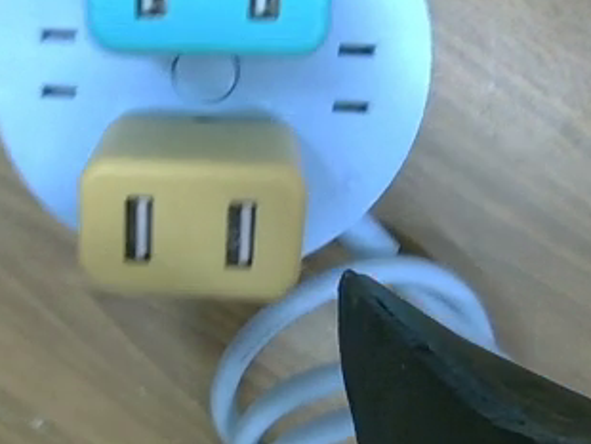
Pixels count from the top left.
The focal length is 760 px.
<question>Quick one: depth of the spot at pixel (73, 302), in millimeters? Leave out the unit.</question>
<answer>212</answer>
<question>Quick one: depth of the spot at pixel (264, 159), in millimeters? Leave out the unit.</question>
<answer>133</answer>
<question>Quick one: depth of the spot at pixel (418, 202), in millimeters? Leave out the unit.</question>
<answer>211</answer>
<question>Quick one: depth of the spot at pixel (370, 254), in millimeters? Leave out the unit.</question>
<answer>199</answer>
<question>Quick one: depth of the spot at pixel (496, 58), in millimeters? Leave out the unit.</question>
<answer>200</answer>
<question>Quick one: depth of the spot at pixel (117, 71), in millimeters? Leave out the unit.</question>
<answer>163</answer>
